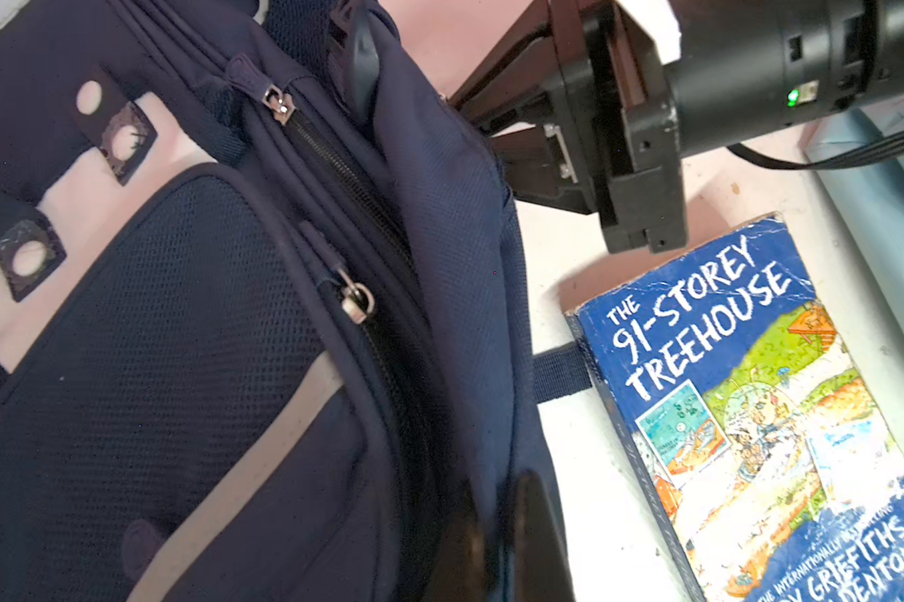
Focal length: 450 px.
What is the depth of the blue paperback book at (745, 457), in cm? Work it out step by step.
True size ~ 13.1 cm
Edges: (651, 504), (870, 395)
Size in the image = sqrt((870 - 651)**2 + (504 - 395)**2) = 245 px
Distance = focal length * true size / size in the image = 450 * 13.1 / 245 = 24.1 cm
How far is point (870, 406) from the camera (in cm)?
24.1
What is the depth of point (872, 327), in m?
0.292
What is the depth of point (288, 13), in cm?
19.6
